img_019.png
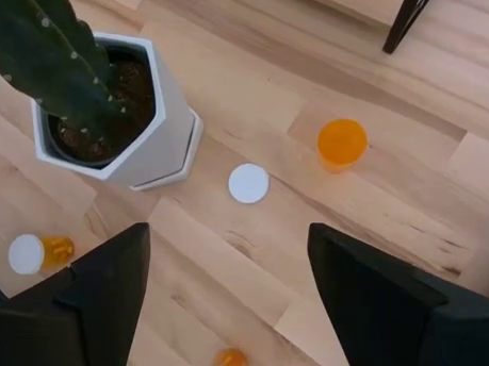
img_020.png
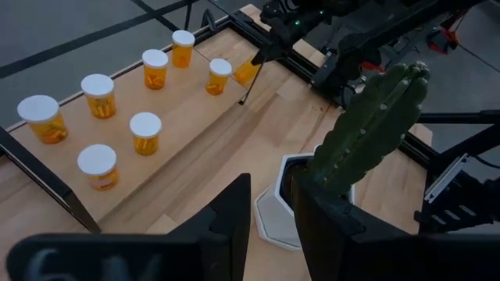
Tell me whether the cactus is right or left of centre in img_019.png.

Left

